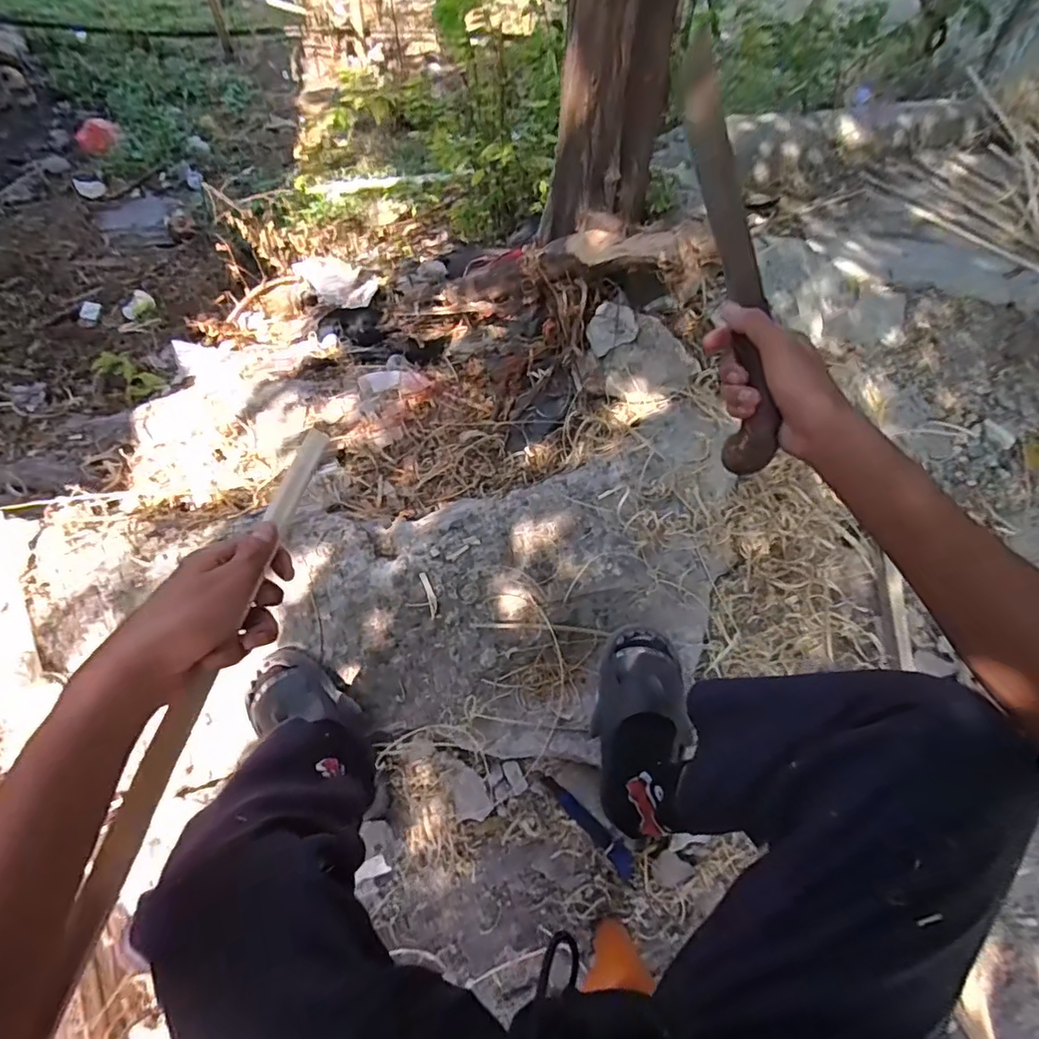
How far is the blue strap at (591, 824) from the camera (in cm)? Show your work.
Edges: (546, 775), (633, 879)
Actual span: about 20.5 cm
Span in the image = sqrt((633 - 546)^2 + (879 - 775)^2) = 136 px
Focal length: about 550 px
Depth = focal length * actual span / span in the image = 550 * 20.5 / 136 = 82.9 cm
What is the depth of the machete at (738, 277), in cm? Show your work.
Edges: (705, 24), (755, 472)
Actual span: about 40.3 cm
Span in the image = sqrt((755 - 705)^2 + (472 - 24)^2) = 451 px
Depth = focal length * actual span / span in the image = 550 * 40.3 / 451 = 49.1 cm
